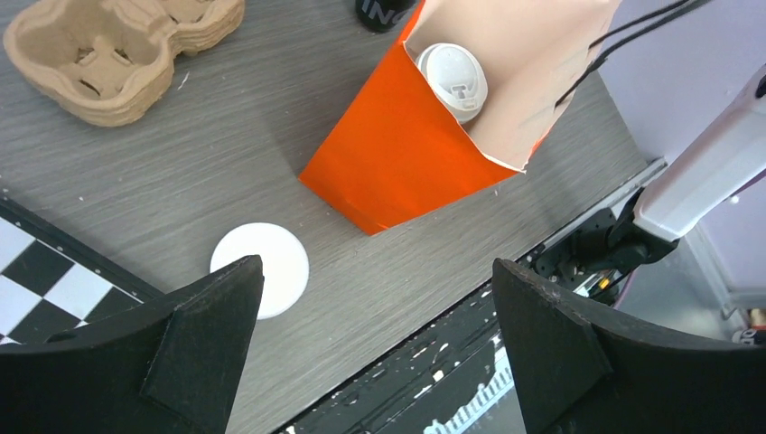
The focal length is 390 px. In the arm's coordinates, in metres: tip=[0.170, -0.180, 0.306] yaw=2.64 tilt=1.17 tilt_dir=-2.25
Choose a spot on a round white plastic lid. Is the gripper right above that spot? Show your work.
Round white plastic lid: at (266, 240)
Spot straight below the gripper: (277, 301)
Error right in the image ~ -0.014 m
Error up in the image ~ 0.059 m
Image right, in the arm's axes = (cos(yaw), sin(yaw)) = (cos(2.64), sin(2.64)) = (-0.877, 0.481)
Image up, in the arm's axes = (-sin(yaw), cos(yaw)) = (-0.481, -0.877)
Move = error right * image right + error up * image up = -0.014 * (-0.877, 0.481) + 0.059 * (-0.481, -0.877) = (-0.016, -0.058) m
Goal = tip + move = (0.170, -0.180) + (-0.016, -0.058) = (0.154, -0.238) m
Length of the move = sqrt((-0.016)**2 + (-0.058)**2) = 0.060 m
Lined up (within 0.02 m)? 0.060 >= 0.02, so no
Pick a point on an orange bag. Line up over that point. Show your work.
Orange bag: at (397, 163)
Spot straight below the gripper: (277, 301)
Error right in the image ~ 0.068 m
Error up in the image ~ 0.102 m
Image right, in the arm's axes = (cos(yaw), sin(yaw)) = (cos(2.64), sin(2.64)) = (-0.877, 0.481)
Image up, in the arm's axes = (-sin(yaw), cos(yaw)) = (-0.481, -0.877)
Move = error right * image right + error up * image up = 0.068 * (-0.877, 0.481) + 0.102 * (-0.481, -0.877) = (-0.109, -0.057) m
Goal = tip + move = (0.170, -0.180) + (-0.109, -0.057) = (0.061, -0.237) m
Length of the move = sqrt((-0.109)**2 + (-0.057)**2) = 0.123 m
Lined up before the move (within 0.02 m)? 0.123 >= 0.02, so no
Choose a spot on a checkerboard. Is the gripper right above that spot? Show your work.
Checkerboard: at (60, 294)
Spot straight below the gripper: (277, 301)
Error right in the image ~ -0.178 m
Error up in the image ~ 0.003 m
Image right, in the arm's axes = (cos(yaw), sin(yaw)) = (cos(2.64), sin(2.64)) = (-0.877, 0.481)
Image up, in the arm's axes = (-sin(yaw), cos(yaw)) = (-0.481, -0.877)
Move = error right * image right + error up * image up = -0.178 * (-0.877, 0.481) + 0.003 * (-0.481, -0.877) = (0.155, -0.088) m
Goal = tip + move = (0.170, -0.180) + (0.155, -0.088) = (0.325, -0.268) m
Length of the move = sqrt(0.155**2 + (-0.088)**2) = 0.178 m
Lined up (within 0.02 m)? 0.178 >= 0.02, so no
